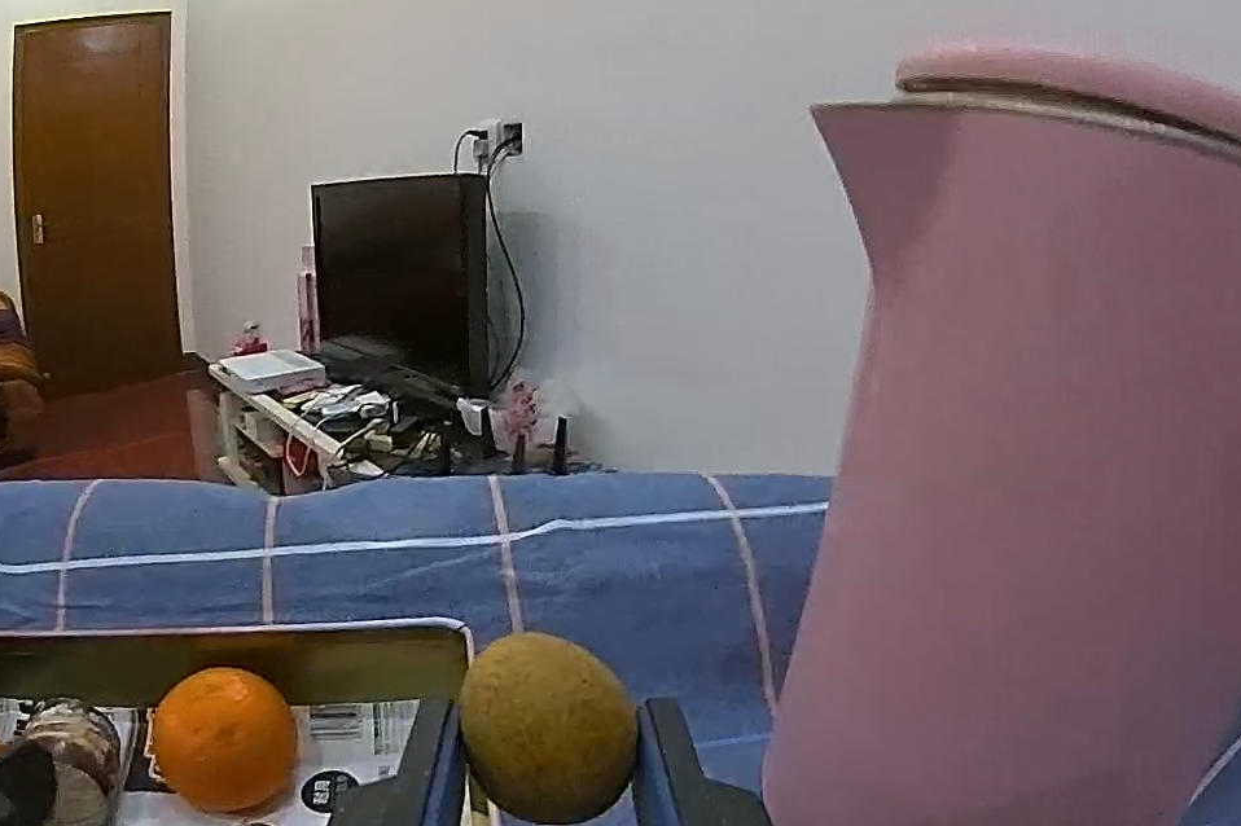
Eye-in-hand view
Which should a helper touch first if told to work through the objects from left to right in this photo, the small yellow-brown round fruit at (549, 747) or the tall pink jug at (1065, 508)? The small yellow-brown round fruit
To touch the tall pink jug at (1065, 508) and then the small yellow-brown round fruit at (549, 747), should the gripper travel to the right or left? Left
